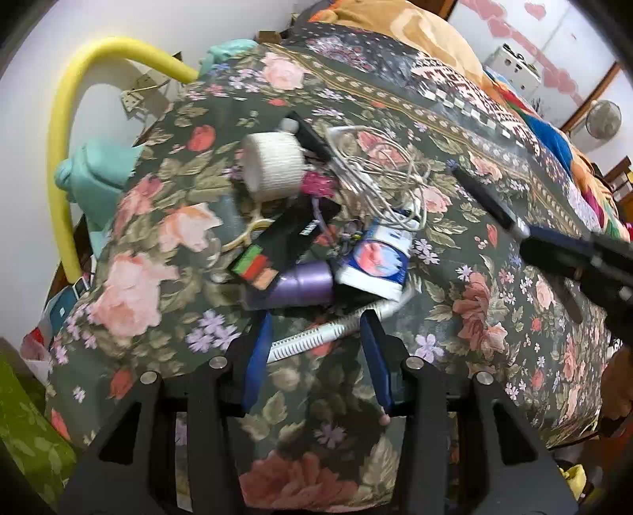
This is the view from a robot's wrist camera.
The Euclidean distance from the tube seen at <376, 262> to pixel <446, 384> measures 2.7 in.
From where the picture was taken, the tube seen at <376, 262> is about 4.7 in away.
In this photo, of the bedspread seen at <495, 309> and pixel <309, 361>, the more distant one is the bedspread seen at <495, 309>.
